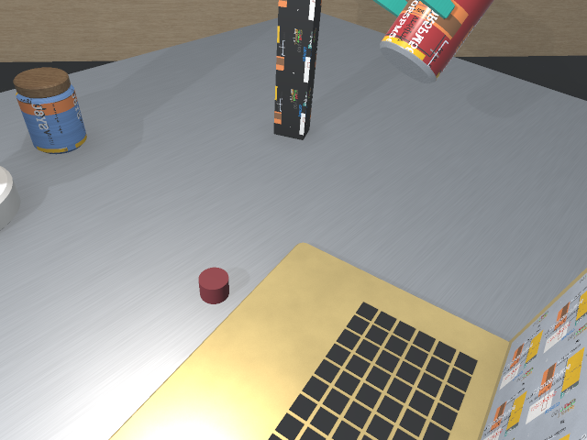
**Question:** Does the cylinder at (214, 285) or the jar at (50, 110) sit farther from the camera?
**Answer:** The jar

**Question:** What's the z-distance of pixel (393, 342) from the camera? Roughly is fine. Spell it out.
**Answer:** Four hundred two millimetres

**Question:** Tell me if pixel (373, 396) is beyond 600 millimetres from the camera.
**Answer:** Nope

